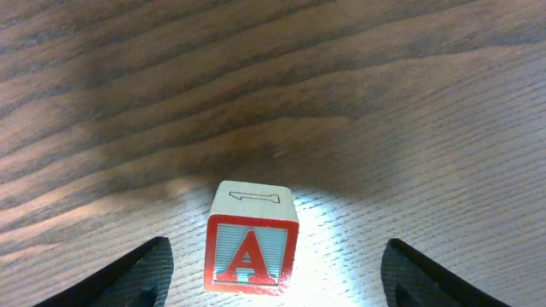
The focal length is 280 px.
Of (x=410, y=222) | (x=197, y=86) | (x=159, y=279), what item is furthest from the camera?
(x=410, y=222)

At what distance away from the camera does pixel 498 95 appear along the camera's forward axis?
0.115 metres

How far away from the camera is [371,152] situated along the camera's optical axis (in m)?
0.118

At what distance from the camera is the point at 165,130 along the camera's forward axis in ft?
0.361

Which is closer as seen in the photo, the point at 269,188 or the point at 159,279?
the point at 159,279

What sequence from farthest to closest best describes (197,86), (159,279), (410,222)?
(410,222) → (197,86) → (159,279)

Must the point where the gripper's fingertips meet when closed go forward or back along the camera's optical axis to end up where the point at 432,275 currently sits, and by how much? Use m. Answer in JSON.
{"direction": "back", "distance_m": 0.028}

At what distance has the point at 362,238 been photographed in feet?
0.418

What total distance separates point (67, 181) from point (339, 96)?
117 mm

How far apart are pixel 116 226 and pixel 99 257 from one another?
1.8cm

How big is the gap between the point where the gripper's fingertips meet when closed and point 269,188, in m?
0.026

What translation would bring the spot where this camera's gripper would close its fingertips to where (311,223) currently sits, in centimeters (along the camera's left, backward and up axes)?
(-1.7, -2.8, 0.3)

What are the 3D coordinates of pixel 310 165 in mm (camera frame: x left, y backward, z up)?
(-15, -117, -5)

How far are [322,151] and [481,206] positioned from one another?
0.081 m

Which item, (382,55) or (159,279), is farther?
(382,55)

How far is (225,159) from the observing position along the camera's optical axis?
0.375 feet

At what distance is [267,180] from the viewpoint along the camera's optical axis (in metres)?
0.118

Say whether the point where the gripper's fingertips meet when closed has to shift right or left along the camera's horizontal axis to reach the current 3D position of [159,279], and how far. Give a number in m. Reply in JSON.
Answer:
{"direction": "left", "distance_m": 0.035}

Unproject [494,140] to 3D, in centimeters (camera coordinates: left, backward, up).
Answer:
(-9.5, -11.9, 0.6)

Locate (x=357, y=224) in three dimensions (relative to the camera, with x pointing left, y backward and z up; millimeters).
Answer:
(-37, -125, -32)

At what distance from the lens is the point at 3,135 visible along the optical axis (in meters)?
0.107

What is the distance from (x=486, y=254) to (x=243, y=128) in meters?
0.132

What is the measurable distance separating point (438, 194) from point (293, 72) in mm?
85

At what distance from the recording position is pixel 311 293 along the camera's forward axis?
13.3 centimetres

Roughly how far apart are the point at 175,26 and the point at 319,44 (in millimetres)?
54

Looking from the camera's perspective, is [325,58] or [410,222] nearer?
[325,58]

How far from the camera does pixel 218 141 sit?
11.2cm
